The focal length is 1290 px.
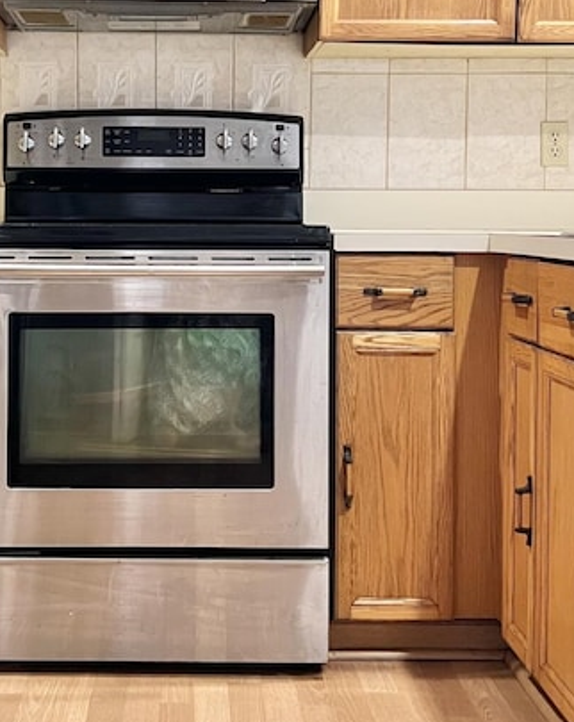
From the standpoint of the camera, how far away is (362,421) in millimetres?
2664

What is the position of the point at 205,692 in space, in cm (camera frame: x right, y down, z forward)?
(-16, 63, 250)

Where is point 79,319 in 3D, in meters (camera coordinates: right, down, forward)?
(-0.42, -0.08, 2.58)

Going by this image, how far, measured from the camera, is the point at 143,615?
2.60m

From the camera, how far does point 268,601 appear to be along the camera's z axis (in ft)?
8.59

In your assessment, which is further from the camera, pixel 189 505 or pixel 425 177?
pixel 425 177

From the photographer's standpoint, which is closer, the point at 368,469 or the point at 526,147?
the point at 368,469

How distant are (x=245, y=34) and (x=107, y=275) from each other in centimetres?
83

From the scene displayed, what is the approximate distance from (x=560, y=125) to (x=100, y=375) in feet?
4.36

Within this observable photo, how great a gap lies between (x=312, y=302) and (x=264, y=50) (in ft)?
2.61

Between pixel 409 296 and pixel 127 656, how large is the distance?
92 centimetres

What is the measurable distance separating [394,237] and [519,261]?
0.26 metres

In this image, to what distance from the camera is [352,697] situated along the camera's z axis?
8.19 ft

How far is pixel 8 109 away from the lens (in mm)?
3038

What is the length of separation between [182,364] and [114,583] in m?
0.46

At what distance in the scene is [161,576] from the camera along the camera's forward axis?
2.61 meters

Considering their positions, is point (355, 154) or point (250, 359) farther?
point (355, 154)

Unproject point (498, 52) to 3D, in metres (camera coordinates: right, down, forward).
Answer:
(0.50, -0.73, 3.05)

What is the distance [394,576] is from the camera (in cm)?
270

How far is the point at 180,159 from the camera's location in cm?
294

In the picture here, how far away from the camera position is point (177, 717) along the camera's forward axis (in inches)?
92.8
